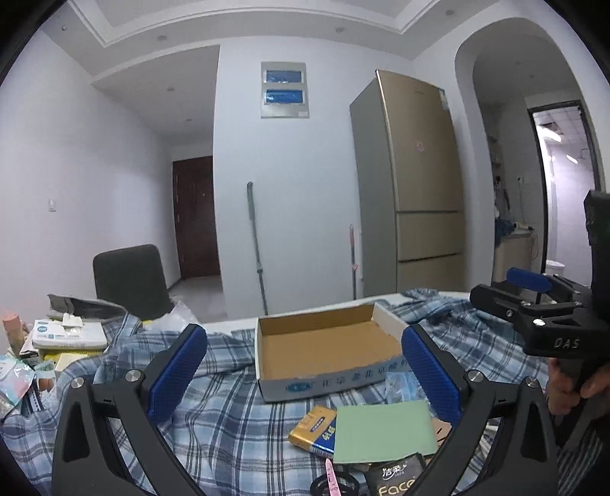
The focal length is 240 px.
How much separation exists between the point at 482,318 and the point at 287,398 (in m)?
0.37

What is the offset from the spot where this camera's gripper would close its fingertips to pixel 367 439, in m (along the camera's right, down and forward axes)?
(0.057, 0.129, 0.028)

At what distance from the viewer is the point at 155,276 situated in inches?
36.27

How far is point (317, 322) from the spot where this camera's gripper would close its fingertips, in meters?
0.32

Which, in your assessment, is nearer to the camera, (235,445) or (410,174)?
(235,445)

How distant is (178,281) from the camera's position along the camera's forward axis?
12.265ft

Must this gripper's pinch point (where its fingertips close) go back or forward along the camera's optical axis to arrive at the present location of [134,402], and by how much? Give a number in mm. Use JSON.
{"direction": "back", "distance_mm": 83}

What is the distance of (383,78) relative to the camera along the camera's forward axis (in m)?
0.94

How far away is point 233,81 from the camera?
4.069ft

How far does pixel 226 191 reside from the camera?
1.37 metres

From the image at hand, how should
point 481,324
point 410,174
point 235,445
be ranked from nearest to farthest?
point 235,445
point 481,324
point 410,174

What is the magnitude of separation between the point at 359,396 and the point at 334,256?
1.33m

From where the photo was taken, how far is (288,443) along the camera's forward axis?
7.35 inches

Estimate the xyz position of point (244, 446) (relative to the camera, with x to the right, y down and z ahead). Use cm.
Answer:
(-6.3, 19.8, 18.0)

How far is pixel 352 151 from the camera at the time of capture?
4.863 ft

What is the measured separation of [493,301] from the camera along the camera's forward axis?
0.12 meters

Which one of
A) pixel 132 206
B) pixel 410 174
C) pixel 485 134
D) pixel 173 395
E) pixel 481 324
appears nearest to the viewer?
pixel 173 395

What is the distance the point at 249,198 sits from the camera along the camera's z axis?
138.9cm

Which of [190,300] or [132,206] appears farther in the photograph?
[190,300]

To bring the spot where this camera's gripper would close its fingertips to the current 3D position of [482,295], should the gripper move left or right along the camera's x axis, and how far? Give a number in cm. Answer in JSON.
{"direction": "right", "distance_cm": 13.1}

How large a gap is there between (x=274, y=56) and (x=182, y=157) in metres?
3.03

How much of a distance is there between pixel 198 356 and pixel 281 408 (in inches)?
8.12

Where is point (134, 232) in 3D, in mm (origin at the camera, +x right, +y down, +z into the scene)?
(-2044, -294, 2255)

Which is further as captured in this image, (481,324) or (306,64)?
(306,64)

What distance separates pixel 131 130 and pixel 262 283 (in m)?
2.55

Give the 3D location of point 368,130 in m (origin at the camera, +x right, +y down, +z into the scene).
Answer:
(0.380, -0.759, 1.221)

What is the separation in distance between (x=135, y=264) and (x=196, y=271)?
3.29 m
